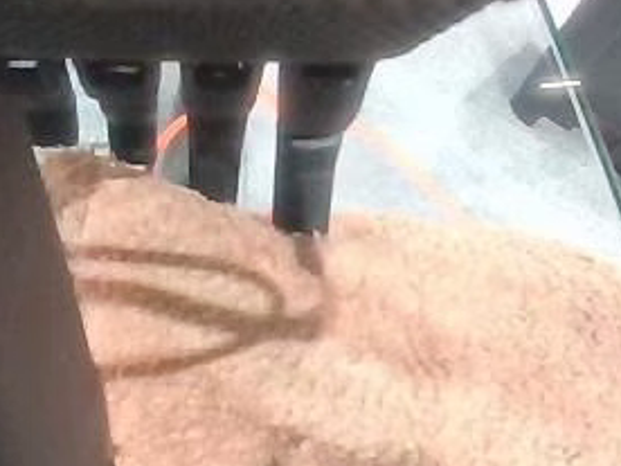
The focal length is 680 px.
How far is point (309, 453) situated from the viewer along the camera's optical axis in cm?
16.5

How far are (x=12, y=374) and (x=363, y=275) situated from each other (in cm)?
15.0

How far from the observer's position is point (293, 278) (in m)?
0.193

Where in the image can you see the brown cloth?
[437,453]

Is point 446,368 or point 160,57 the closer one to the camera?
point 160,57

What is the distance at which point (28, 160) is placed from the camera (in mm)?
62

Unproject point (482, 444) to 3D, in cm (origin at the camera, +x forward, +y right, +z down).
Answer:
(18.3, 4.2, 5.3)

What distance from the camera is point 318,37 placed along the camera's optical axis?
0.248ft

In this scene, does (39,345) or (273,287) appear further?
(273,287)

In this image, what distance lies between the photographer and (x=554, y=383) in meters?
0.201

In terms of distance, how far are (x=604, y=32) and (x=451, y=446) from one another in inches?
34.94

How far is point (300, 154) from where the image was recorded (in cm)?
15.4

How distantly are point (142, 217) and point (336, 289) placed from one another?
58mm

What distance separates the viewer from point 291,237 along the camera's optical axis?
20.0cm

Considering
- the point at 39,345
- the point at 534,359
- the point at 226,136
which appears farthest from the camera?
the point at 534,359

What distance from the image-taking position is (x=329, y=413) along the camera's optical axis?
0.173 m

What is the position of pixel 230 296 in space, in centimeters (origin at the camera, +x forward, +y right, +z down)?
(18.3, -2.2, 1.7)

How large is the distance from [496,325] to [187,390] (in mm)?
92
